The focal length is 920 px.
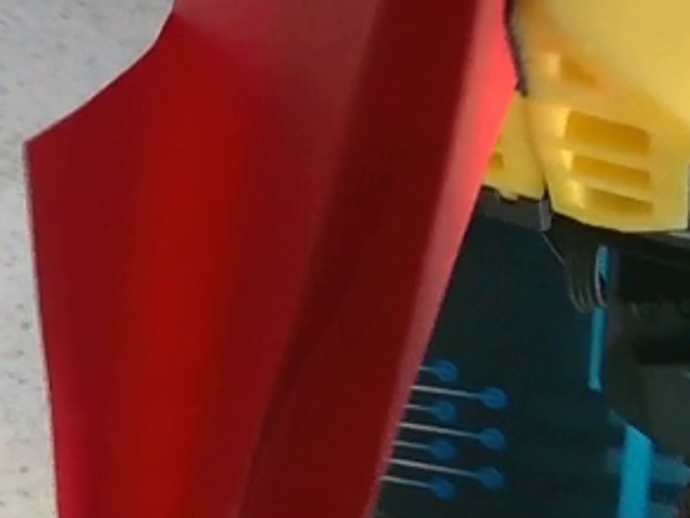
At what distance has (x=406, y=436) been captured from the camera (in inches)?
30.52

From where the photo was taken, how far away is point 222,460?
0.089m

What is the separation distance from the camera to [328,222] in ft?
0.276

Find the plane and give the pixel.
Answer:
[283, 208]

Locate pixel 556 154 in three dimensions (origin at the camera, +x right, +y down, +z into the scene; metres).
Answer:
(0.027, -0.014, 0.122)

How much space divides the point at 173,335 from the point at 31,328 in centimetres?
27.2

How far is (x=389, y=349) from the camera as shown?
0.274ft

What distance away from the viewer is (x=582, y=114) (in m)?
0.115

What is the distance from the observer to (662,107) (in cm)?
10.3

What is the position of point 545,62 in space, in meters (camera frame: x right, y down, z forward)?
(0.021, -0.021, 0.100)

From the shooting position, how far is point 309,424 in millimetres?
85

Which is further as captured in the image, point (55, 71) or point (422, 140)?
point (55, 71)

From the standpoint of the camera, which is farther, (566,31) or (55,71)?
(55,71)

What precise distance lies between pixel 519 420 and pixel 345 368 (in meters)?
0.679

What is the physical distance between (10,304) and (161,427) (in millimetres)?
261

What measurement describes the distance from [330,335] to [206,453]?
1.8 centimetres

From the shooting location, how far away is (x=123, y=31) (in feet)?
1.286
